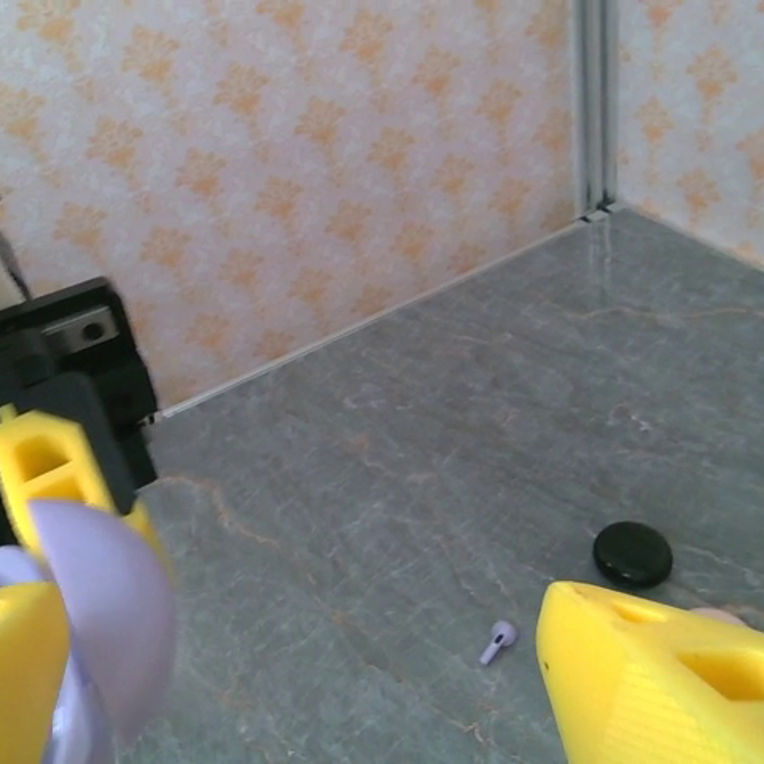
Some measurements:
<question>To stop the black round disc at [632, 551] from being pushed sideways into the lid at [105, 623], which side of the black round disc at [632, 551] should a stopper go on, right or left, as the camera sees it?</question>
<answer>left</answer>
<question>Spin the picture half a turn in its own plane. Which side of the lilac earbud at [497, 642] is the lid at [105, 623] on then, left or right?</question>
<answer>right</answer>
<question>In a copy of this image mirrored top-to-bottom, is the black round disc at [632, 551] to the right or left of the lilac earbud at [497, 642]?</question>
<answer>right</answer>
<question>Which wording, farther from or closer to, turns 'the lid at [105, 623] is ___ the lens than the lilac earbud at [497, 642]' into an incorrect statement?</question>
<answer>farther from</answer>
<question>Suppose a depth-based mist overlay is applied to the picture. Which of the lid at [105, 623] or the black round disc at [632, 551] would be hidden more by the mist?</question>
<answer>the black round disc</answer>
